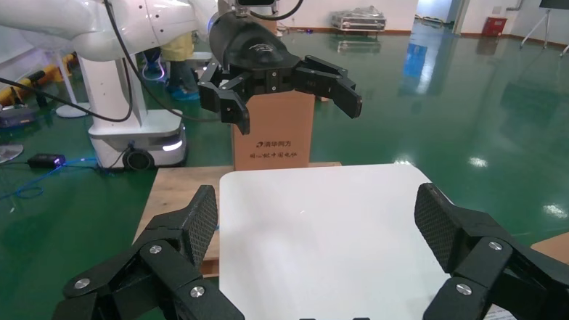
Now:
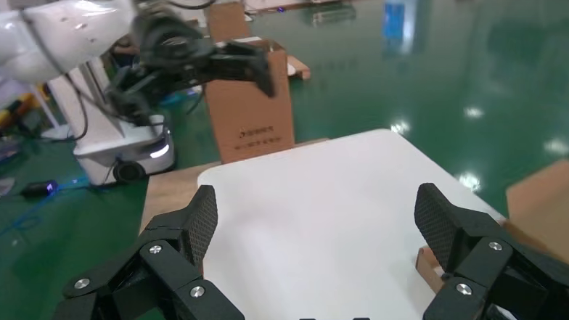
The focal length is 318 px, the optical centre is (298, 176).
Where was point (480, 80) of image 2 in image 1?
[490, 132]
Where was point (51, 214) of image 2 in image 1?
[53, 187]
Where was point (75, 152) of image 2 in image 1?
[90, 131]
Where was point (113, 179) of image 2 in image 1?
[121, 165]
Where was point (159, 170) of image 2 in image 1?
[168, 164]
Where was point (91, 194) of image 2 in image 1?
[96, 175]
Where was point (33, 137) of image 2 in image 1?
[49, 109]
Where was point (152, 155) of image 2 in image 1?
[164, 148]
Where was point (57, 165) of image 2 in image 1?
[67, 141]
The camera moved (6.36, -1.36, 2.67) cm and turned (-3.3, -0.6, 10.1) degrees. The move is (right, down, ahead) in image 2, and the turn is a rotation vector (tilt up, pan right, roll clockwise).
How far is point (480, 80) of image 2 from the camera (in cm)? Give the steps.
Same point in image 1: (490, 132)
Lens distortion: small
Corrected for the turn = (490, 132) rotated by (3.3, 0.6, -10.1) degrees = (485, 79)
Disparity in x = 485 - 480 = 5 px, too small to triangulate
Depth by eye: about 281.7 cm
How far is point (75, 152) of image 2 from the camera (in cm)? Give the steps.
Same point in image 1: (90, 131)
Lens distortion: small
Corrected for the turn = (90, 131) rotated by (3.3, 0.6, -10.1) degrees = (87, 150)
Disparity in x = 87 - 75 = 12 px
Pixels from centre = 87 - 298 = -211 px
Depth = (focal length * move right - pixels from centre * move ahead) / disparity = (318 * 6.36 - (-211) * 2.67) / 12 = (2022.48 - (-563.37)) / 12 = 2585.85 / 12 = 215.5 cm
